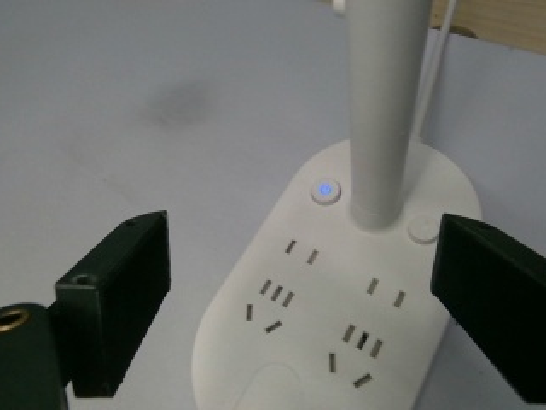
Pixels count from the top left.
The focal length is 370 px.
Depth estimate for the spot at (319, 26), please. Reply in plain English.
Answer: Approximately 310mm.
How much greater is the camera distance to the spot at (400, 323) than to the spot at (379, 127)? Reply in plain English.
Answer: Depth difference is 36mm.
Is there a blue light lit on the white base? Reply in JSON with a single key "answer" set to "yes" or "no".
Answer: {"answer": "yes"}
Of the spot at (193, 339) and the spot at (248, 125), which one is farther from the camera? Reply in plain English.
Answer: The spot at (248, 125) is further away.
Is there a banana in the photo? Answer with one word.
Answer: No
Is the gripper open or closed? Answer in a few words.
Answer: It is open.
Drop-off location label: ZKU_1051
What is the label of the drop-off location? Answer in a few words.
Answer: ZKU_1051
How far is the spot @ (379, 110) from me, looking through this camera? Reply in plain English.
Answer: Roughly 116mm from the viewpoint.
